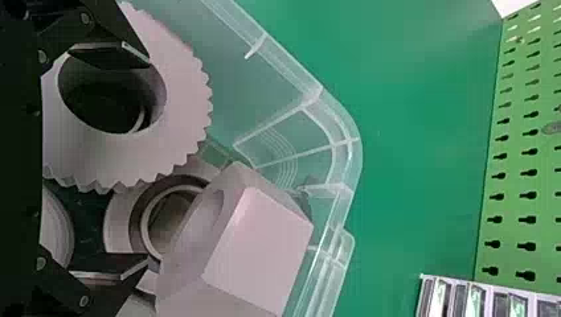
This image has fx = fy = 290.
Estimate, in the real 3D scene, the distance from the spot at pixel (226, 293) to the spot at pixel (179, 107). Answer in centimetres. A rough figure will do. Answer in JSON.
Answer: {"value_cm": 11}
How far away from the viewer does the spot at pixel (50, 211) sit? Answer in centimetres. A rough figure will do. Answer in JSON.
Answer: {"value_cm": 17}
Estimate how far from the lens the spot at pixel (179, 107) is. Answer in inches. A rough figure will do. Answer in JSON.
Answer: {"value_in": 7}
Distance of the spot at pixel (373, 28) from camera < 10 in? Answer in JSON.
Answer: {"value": false}
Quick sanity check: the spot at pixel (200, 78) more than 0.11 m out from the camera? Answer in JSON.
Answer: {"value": true}
